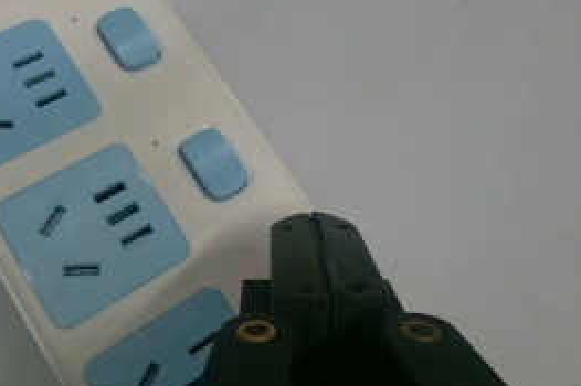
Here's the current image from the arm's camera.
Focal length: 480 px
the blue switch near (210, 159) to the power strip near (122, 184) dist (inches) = 1
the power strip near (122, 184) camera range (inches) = 5
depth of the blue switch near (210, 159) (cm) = 12
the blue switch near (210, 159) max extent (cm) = 2
